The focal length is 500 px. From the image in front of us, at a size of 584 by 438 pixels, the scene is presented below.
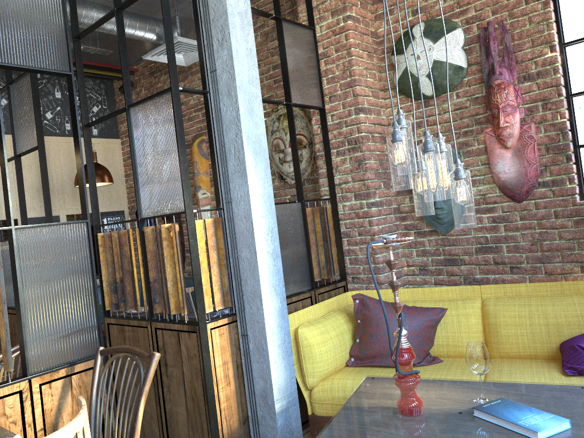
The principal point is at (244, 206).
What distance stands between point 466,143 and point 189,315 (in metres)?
2.22

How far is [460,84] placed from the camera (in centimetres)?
336

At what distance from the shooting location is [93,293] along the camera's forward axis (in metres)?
2.22

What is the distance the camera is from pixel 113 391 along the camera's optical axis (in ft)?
6.21

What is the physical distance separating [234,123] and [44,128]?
140 inches

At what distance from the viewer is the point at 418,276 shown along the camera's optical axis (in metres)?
3.65

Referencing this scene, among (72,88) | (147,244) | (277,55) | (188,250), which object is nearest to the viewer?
(72,88)

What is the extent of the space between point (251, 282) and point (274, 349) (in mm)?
373

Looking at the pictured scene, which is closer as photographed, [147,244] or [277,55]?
[147,244]

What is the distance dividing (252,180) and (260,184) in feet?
0.22

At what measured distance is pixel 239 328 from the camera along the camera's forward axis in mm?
2786

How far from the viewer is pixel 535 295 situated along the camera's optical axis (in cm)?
294

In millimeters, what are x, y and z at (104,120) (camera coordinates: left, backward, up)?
(891, -3188, 545)

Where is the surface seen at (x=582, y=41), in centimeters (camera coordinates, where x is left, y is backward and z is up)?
(-200, -298, 97)

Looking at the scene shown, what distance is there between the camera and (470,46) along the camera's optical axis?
10.9ft

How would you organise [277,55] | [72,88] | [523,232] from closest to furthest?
[72,88], [523,232], [277,55]

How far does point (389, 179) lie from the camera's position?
3.67m

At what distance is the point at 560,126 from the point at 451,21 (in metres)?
0.95

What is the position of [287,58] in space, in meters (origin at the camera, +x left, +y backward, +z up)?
(-0.29, -3.43, 1.01)

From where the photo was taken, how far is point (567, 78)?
3.01 metres

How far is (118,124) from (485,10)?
430cm

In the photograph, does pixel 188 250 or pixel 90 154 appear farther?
pixel 188 250

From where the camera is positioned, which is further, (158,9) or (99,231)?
(158,9)
